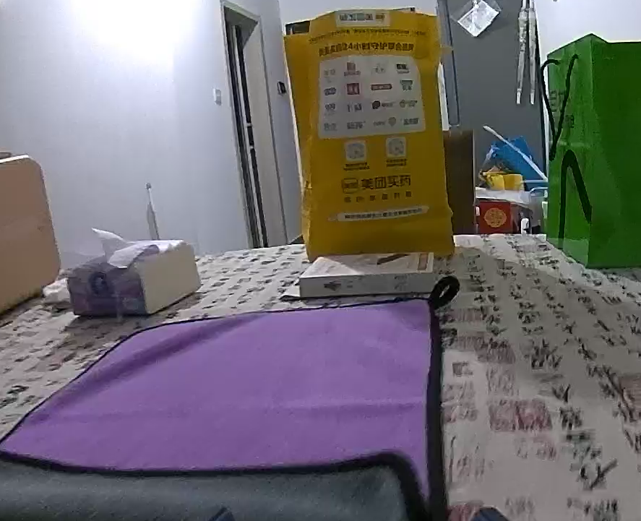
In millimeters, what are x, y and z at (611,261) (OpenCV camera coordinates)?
(327, -14, 549)

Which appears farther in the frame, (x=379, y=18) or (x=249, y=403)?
(x=379, y=18)

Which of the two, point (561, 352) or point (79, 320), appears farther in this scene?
point (79, 320)

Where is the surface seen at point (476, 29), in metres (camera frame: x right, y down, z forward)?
(0.874, -1.420, 2.904)

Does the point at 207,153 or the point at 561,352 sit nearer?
the point at 561,352

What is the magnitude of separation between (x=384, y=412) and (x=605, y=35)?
1.807 metres

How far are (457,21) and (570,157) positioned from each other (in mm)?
2728

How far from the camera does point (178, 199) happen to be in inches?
119.85

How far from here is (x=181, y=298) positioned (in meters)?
0.620

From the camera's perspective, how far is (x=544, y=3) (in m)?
2.470

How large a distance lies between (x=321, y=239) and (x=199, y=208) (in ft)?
8.657

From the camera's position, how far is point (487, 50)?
292.4cm

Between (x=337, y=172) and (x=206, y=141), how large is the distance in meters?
2.867

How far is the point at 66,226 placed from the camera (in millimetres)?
3196

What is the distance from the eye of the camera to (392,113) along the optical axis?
0.594 metres

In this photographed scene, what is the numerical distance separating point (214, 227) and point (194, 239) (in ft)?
0.901

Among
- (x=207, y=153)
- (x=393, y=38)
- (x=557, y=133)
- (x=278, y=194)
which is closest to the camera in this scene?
(x=393, y=38)

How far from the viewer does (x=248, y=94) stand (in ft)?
13.719

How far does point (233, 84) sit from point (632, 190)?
12.107 ft

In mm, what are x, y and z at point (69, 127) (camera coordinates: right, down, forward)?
(-1559, -909, 3066)

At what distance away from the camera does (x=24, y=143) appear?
10.316 feet

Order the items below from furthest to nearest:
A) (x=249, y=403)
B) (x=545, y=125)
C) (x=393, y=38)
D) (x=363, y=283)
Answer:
(x=545, y=125) > (x=393, y=38) > (x=363, y=283) > (x=249, y=403)

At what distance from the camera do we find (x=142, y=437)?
0.293m
